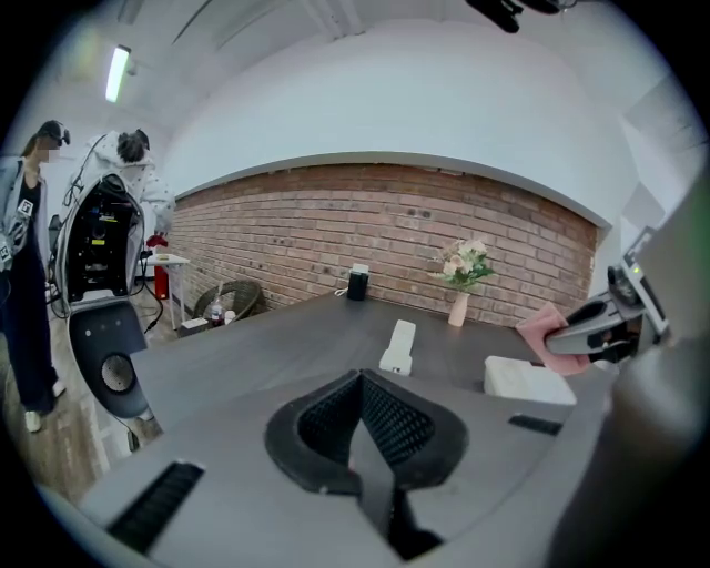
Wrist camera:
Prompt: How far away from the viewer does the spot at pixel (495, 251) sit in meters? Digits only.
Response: 0.64

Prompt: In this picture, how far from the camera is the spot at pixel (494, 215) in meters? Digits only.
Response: 0.62

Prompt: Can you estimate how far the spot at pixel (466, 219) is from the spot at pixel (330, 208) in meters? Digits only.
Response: 0.69

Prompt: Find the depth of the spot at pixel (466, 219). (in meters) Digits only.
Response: 0.66

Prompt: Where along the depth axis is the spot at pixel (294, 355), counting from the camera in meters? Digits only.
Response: 0.27

